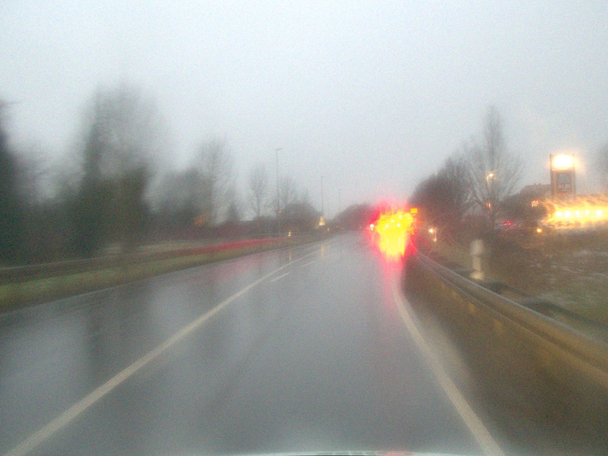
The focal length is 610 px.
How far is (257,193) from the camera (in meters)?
56.2

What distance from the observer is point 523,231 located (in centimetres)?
818

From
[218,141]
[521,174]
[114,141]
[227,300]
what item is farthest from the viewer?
[218,141]

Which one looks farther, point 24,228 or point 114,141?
point 24,228

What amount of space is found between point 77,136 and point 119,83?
10.2 feet

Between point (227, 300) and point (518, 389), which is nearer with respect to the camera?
point (518, 389)

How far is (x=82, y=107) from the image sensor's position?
2601 centimetres

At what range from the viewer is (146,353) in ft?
23.5

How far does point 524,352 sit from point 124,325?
21434 millimetres

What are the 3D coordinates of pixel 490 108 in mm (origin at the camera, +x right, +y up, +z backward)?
(7533, 4628, -24502)

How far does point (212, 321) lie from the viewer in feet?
32.4

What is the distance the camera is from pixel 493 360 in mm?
7244

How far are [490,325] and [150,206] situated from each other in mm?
19193

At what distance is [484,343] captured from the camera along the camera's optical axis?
8.15 metres

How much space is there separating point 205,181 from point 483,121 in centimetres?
2201

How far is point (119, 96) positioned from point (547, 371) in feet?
79.8

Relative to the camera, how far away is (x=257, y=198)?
56356 mm

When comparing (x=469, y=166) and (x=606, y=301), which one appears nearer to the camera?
(x=606, y=301)

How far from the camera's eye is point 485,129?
966 inches

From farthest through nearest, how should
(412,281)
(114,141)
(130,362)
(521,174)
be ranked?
(114,141)
(521,174)
(412,281)
(130,362)

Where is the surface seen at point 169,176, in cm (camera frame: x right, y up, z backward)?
(-587, 216, -2705)

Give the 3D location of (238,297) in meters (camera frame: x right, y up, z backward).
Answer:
(-1.40, -1.42, -13.21)

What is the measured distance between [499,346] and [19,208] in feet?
183
